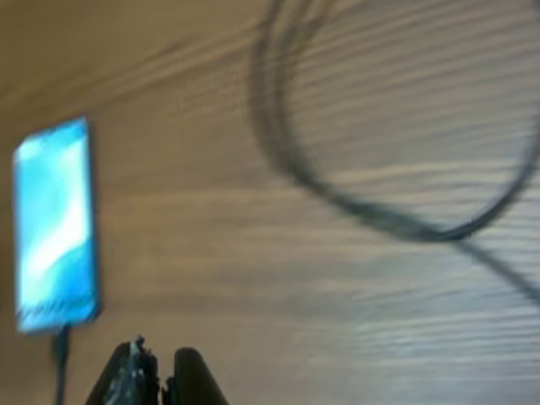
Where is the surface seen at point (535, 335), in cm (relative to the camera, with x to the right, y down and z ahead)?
(13.2, 6.6, 33.9)

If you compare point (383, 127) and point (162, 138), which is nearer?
point (383, 127)

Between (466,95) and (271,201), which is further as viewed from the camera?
(271,201)

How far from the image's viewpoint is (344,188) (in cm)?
38.8

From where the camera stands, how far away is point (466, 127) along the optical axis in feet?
1.214

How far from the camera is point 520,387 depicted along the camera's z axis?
1.104 ft

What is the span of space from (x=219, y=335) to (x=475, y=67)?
0.746ft

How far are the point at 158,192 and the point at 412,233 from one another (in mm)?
177

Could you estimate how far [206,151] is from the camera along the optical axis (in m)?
0.429

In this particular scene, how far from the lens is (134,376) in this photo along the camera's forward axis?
7.9 centimetres

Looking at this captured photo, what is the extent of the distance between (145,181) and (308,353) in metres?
0.169

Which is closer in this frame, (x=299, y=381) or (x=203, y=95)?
(x=299, y=381)

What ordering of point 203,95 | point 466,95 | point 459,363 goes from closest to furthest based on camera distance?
point 459,363
point 466,95
point 203,95

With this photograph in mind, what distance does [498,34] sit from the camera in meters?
0.374

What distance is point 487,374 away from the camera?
343 millimetres

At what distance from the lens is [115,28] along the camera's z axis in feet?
1.589

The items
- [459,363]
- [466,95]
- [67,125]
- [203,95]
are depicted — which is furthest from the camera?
[67,125]

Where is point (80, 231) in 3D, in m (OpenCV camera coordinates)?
(-0.144, 0.022, 0.444)

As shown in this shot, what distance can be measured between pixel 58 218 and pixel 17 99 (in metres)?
0.134

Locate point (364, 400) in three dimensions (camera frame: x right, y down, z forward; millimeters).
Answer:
(51, 110, 360)

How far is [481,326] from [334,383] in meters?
0.086

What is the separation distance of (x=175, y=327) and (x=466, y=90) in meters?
0.237

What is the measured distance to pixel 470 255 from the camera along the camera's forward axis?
356 mm
